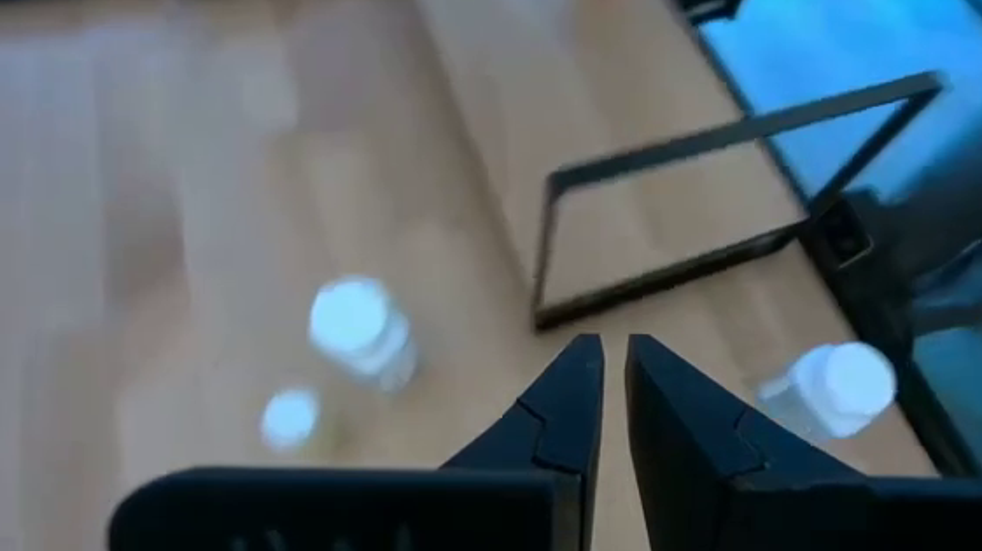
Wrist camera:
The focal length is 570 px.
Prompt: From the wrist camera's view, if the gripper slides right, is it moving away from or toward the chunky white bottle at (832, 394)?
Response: Toward

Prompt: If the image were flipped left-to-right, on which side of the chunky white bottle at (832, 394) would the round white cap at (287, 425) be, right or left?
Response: Right

